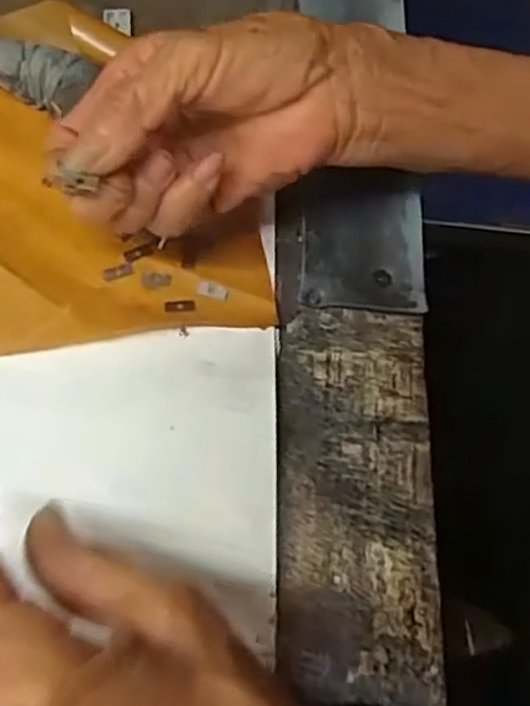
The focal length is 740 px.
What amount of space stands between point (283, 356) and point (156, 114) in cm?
11.4

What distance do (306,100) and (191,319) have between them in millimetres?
101

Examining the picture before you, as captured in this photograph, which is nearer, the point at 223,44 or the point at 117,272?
the point at 223,44

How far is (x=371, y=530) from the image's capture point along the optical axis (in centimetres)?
28.9

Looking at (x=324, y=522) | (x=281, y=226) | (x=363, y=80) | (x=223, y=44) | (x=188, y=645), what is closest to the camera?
(x=188, y=645)

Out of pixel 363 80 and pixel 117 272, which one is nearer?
pixel 363 80

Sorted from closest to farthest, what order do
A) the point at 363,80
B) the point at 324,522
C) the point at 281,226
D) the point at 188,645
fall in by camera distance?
1. the point at 188,645
2. the point at 363,80
3. the point at 324,522
4. the point at 281,226

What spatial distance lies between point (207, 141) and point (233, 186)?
0.020 m

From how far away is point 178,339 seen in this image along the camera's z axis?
0.301m

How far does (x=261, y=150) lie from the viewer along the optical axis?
25.9 centimetres

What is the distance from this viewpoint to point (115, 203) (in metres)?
0.248

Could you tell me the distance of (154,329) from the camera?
30.1cm

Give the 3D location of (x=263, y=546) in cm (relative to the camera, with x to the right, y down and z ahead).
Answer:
(-0.2, 6.6, 27.4)

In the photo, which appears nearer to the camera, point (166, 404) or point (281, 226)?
point (166, 404)

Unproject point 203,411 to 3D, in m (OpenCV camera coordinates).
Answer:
(-0.024, 0.021, 0.286)

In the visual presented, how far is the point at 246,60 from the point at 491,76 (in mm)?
102

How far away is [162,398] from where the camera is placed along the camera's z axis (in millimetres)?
287

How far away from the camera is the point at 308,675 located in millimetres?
271

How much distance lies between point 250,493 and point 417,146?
0.142 m

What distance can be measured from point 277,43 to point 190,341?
0.398ft

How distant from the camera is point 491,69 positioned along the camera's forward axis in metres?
0.282

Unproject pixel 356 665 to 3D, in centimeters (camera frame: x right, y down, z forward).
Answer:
(2.8, 10.3, 27.4)

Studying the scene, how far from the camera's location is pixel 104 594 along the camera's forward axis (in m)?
0.192
